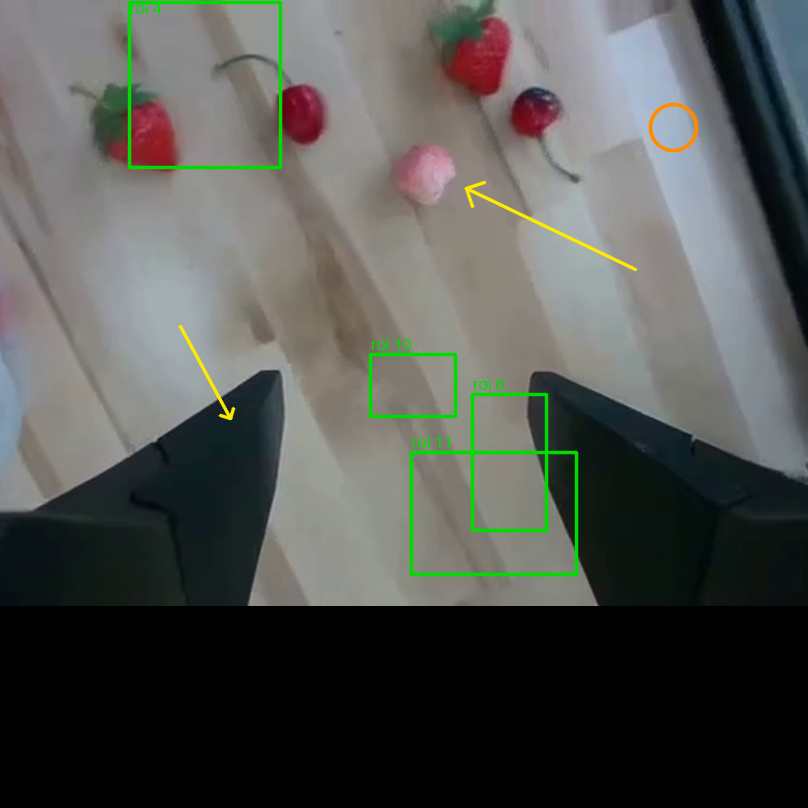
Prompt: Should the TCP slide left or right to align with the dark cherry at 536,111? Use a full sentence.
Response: With the gripper as reference, the dark cherry at 536,111 sits to the right.

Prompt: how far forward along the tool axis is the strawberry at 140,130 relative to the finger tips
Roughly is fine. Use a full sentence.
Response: Depth-wise, along the approach, the strawberry at 140,130 lies in front of the fingers by 142 mm.

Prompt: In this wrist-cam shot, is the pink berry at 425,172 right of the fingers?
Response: yes

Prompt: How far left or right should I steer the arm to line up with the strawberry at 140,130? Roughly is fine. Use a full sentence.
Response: The TCP must translate sideways to align with the strawberry at 140,130, by 106 mm to the left.

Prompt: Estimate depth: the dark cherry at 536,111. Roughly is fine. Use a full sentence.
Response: Along the camera's viewing axis, the dark cherry at 536,111 is 265 mm out.

